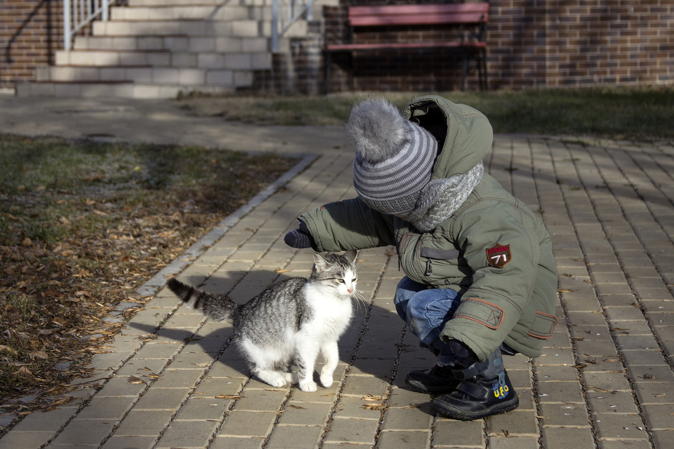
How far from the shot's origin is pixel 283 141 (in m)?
9.92

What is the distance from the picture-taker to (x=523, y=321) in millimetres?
3066

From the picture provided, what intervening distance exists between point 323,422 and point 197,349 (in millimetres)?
1093

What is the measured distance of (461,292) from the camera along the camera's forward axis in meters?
3.07

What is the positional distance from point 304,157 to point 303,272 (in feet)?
12.9

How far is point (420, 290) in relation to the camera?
3303 millimetres

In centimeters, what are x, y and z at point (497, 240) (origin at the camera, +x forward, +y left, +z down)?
(284, -65, 7)

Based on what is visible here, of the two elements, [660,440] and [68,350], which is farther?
[68,350]

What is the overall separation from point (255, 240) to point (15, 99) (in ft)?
33.0

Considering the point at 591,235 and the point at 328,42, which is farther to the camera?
the point at 328,42

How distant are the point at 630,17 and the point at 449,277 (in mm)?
13582

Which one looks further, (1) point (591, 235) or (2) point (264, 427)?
(1) point (591, 235)

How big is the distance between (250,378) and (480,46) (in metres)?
12.0

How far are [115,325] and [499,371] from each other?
91.2 inches

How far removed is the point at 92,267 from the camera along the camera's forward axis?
5029 millimetres

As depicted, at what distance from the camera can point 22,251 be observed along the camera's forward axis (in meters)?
5.25

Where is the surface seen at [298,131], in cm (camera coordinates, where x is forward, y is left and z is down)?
(1063, 59, -141)

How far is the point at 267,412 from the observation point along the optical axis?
10.7 feet

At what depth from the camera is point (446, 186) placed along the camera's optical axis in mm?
2850

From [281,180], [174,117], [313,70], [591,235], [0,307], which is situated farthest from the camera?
[313,70]

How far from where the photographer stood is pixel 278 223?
246 inches

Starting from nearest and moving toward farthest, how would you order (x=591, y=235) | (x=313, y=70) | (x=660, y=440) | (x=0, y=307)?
(x=660, y=440)
(x=0, y=307)
(x=591, y=235)
(x=313, y=70)

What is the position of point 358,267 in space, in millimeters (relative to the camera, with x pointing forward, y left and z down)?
(5210, -162, 323)
